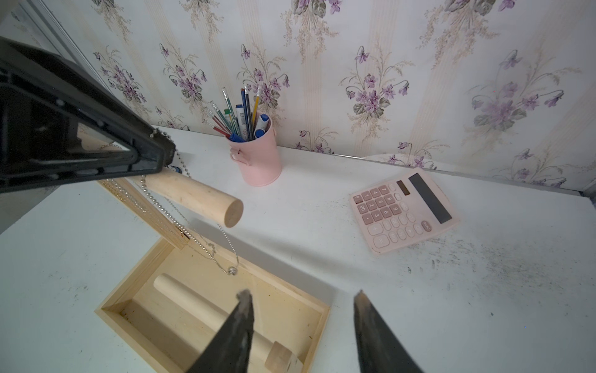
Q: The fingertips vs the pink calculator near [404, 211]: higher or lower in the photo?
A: lower
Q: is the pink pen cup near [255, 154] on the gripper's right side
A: no
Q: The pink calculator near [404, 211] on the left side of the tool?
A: no
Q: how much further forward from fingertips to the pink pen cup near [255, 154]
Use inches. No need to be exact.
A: 12 in
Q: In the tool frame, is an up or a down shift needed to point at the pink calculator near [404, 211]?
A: down
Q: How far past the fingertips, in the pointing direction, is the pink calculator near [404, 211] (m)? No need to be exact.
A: 0.24 m
